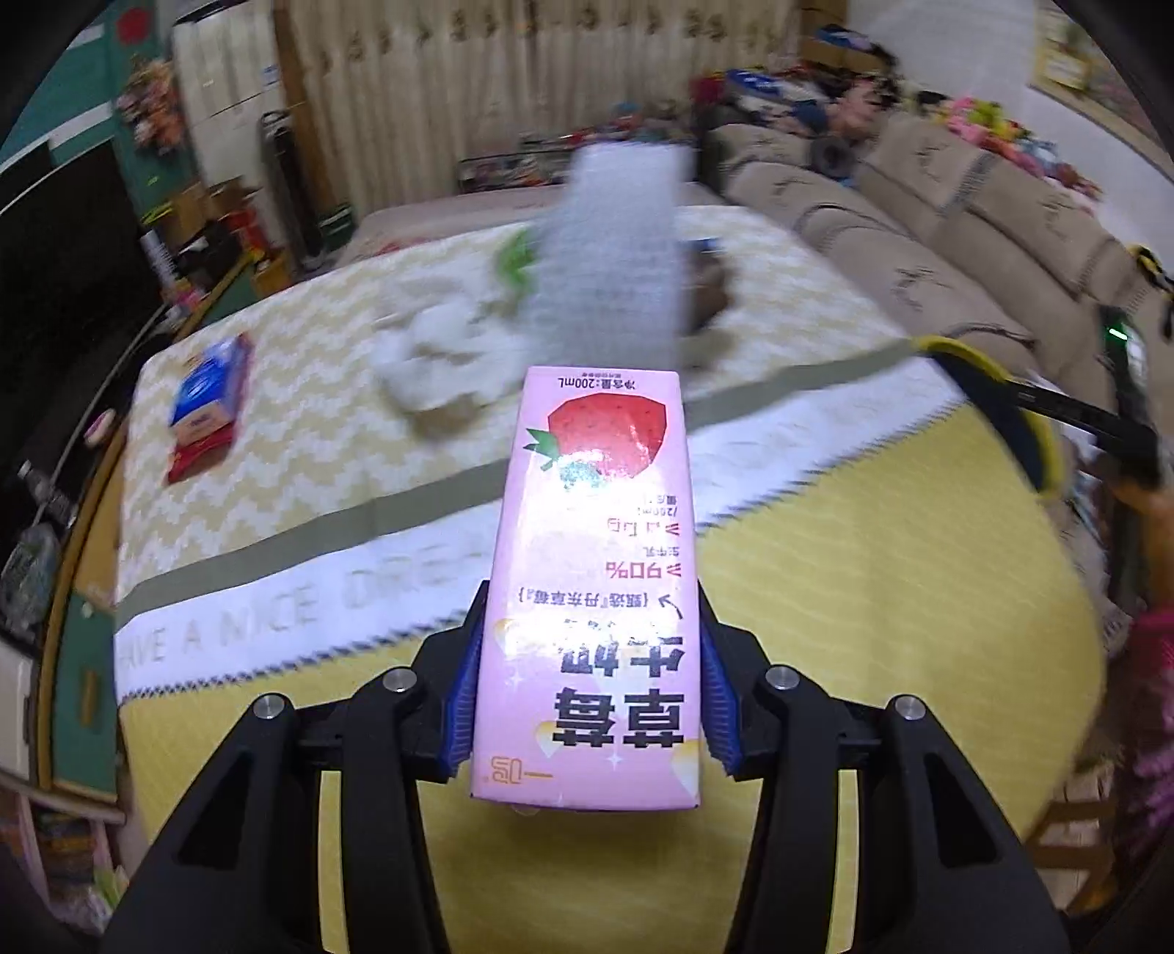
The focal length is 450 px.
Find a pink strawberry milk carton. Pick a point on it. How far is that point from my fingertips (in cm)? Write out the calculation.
Where the fingertips would meet: at (582, 602), depth ≈ 13.1 cm
Pink strawberry milk carton: at (588, 684), depth ≈ 8.3 cm
Forward = object depth - fingertip depth = 8.3 - 13.1 = -4.8 cm
Right of the fingertips ≈ 0.1 cm
Down from the fingertips ≈ 0.5 cm
Straight-line distance = √(forward² + right² + down²) = √((-4.8)² + 0.1² + 0.5²) = 4.8 cm
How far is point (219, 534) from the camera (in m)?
0.191
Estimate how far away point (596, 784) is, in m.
0.072
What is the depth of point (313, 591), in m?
0.176
